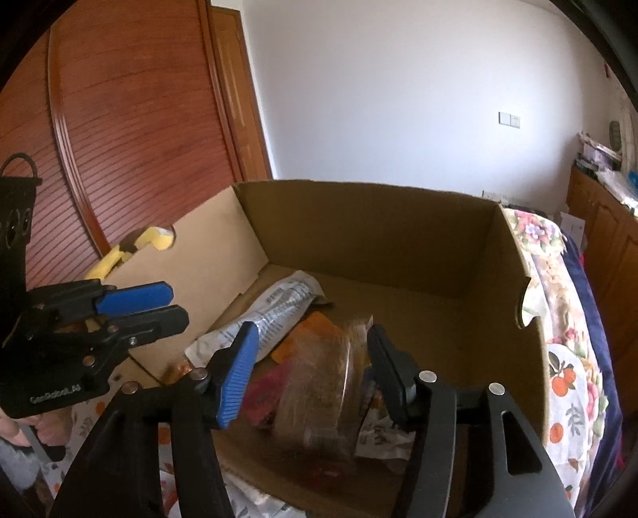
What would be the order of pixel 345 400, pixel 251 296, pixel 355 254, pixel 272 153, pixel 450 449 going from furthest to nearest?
pixel 272 153, pixel 251 296, pixel 355 254, pixel 345 400, pixel 450 449

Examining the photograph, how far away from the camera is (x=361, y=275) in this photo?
284mm

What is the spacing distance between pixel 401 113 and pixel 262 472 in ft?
6.051

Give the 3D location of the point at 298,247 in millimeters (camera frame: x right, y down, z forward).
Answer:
(-18, -21, 304)

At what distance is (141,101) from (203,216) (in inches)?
29.01

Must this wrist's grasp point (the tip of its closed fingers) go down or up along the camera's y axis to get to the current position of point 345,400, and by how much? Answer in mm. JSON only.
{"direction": "down", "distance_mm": 49}

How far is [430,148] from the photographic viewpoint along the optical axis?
1.447 m

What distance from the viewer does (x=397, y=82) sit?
4.089 feet

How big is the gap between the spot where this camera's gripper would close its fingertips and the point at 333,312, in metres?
0.133

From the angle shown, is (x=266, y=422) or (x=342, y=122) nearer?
(x=266, y=422)

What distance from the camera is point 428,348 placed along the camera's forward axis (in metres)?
0.203

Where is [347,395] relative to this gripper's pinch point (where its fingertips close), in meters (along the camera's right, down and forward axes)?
(0.021, 0.047, 0.010)

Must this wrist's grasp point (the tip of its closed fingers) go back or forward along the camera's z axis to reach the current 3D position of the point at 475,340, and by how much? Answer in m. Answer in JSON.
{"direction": "forward", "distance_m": 0.033}

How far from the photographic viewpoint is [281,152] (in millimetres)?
1983

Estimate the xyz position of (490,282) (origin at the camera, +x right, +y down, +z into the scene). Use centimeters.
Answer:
(14.1, 1.5, 15.8)

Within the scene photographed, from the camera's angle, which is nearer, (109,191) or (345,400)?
(345,400)

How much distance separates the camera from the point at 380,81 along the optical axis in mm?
1292

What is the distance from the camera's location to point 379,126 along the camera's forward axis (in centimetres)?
151.3

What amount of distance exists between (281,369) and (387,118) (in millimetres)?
1765

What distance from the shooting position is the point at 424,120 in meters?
1.341

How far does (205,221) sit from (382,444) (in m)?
0.273

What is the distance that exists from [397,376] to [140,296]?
16.3cm

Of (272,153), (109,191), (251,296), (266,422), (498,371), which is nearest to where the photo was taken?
(498,371)

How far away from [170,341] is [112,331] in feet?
0.473

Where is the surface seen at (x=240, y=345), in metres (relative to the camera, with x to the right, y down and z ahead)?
(-0.031, 0.035, 0.098)

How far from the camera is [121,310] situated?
5.12 inches

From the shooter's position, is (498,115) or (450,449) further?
(498,115)
